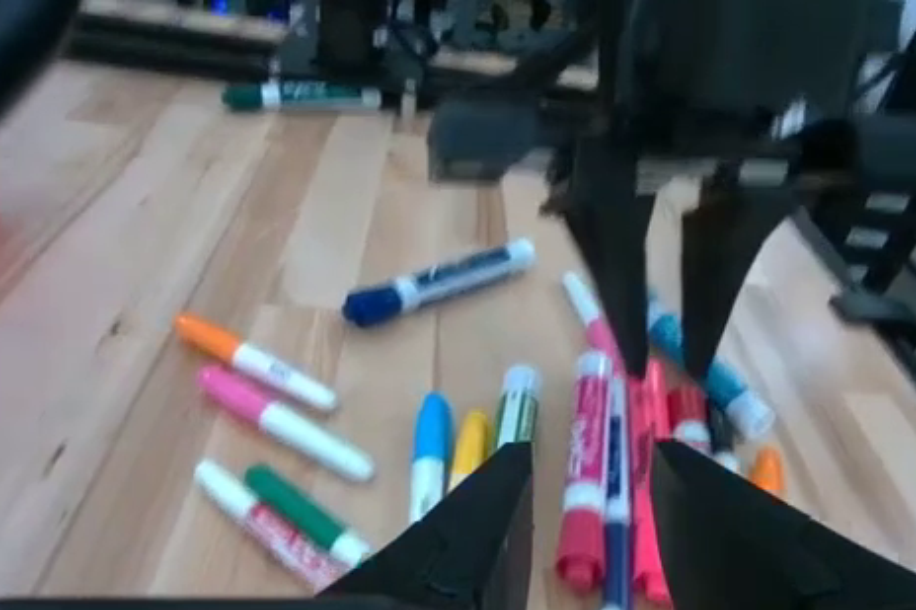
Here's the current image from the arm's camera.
Q1. Give the along-axis distance from the fingertip plane to the orange marker at (204,334). Use cm.
A1. The forward distance from the fingertips along the approach axis to the orange marker at (204,334) is 17.3 centimetres.

Q2. Give the along-axis distance from the fingertip plane to the pink marker at (226,385). Use cm.
A2. The forward distance from the fingertips along the approach axis to the pink marker at (226,385) is 14.7 centimetres.

Q3. Left or right: which way must the jaws travel to line up with the orange marker at (204,334)?
A3. The orange marker at (204,334) is positioned to the gripper's left.

Q4. Quick one: lateral offset from the jaws to the pink marker at (226,385) in cm?
A4. Lining my fingers up with the pink marker at (226,385) takes a sideways move of 14.0 centimetres left.

